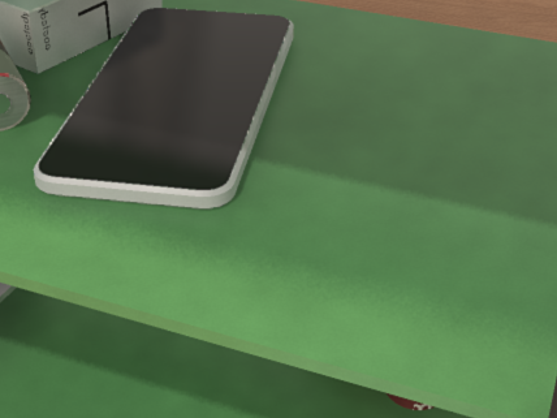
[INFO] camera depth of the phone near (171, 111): 0.44 meters
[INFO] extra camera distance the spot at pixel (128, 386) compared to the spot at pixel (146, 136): 0.09 meters
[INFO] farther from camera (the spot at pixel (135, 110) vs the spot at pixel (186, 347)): the spot at pixel (186, 347)
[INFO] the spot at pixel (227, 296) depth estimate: 0.35 meters
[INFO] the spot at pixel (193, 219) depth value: 0.39 meters
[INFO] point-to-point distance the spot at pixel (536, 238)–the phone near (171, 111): 0.16 meters
